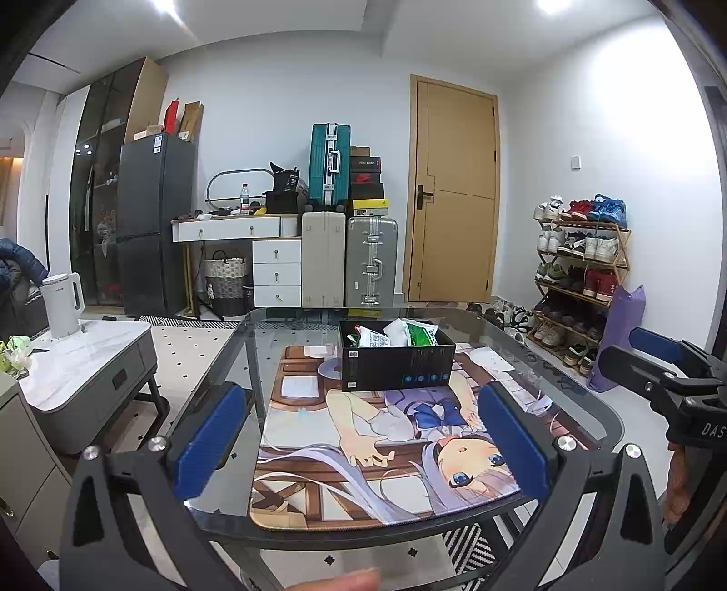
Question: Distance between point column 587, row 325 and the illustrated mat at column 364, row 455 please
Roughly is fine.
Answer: 1.6 m

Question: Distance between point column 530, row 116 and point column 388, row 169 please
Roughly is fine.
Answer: 1.5 m

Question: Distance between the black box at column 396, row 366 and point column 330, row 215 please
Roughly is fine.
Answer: 1.6 m

